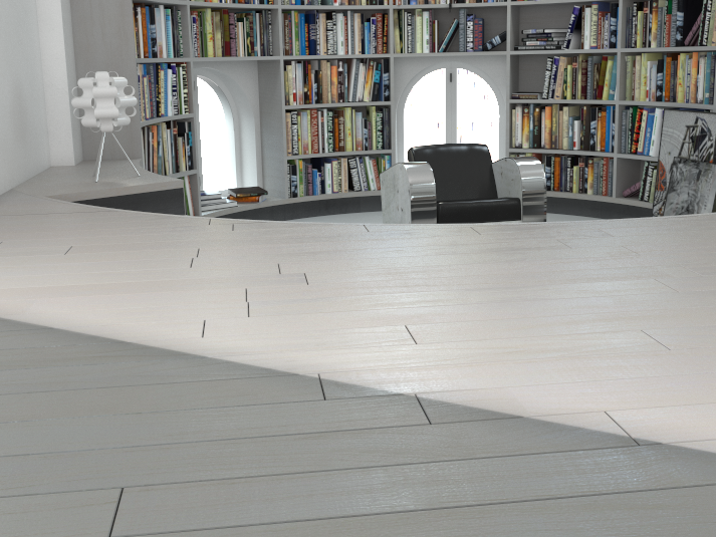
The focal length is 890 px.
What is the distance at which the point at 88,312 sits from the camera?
207 centimetres

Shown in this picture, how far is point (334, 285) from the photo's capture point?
226 centimetres

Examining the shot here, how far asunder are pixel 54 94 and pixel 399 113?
137 inches

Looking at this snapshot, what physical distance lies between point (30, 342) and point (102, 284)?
481 millimetres

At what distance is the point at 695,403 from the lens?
1.46 metres

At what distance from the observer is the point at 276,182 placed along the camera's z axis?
7.08m

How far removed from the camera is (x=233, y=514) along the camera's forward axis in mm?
1143

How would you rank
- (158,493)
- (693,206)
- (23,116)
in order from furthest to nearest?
1. (693,206)
2. (23,116)
3. (158,493)

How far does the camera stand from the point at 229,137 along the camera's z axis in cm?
1736

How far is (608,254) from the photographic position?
253 cm

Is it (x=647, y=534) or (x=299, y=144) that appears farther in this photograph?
(x=299, y=144)

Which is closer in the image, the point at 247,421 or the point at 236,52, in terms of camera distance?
the point at 247,421

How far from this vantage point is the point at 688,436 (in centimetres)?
134

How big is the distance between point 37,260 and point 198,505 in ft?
5.45

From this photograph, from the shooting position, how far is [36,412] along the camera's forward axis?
149 centimetres

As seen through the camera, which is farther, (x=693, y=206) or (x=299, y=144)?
(x=299, y=144)

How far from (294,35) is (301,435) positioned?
590 centimetres

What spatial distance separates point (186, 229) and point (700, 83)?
4.23m

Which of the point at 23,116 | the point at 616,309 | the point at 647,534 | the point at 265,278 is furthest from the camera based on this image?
the point at 23,116

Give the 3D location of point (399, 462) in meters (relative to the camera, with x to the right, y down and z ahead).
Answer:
(0.06, 0.28, 1.28)

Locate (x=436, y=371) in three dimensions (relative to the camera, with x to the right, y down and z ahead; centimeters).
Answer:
(14, 19, 163)

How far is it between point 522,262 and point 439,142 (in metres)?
30.3

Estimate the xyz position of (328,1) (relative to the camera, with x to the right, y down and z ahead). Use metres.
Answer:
(-0.23, -2.09, 6.91)
